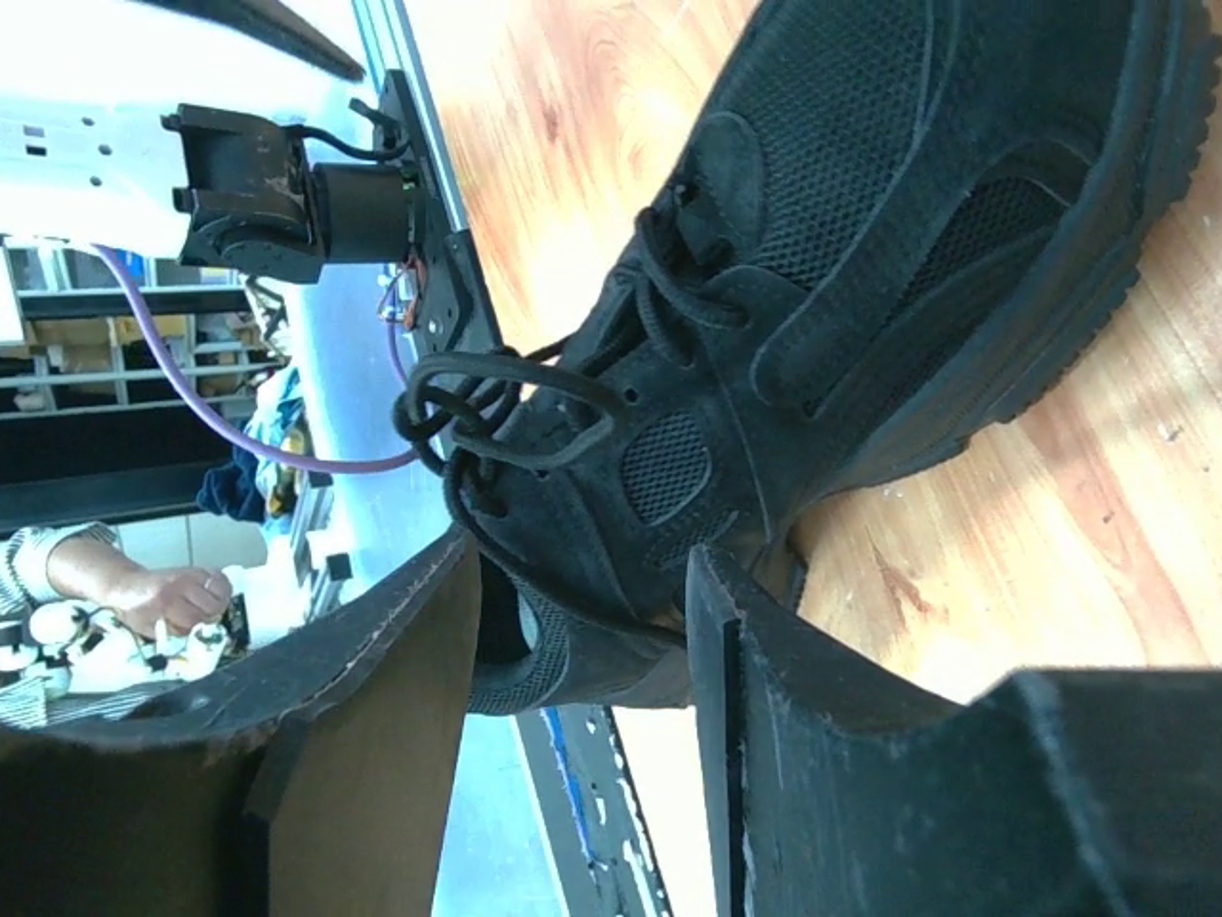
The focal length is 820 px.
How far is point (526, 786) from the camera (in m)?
0.507
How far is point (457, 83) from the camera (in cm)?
47.1
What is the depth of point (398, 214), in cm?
51.6
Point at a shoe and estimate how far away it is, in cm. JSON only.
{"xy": [875, 272], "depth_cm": 14.9}
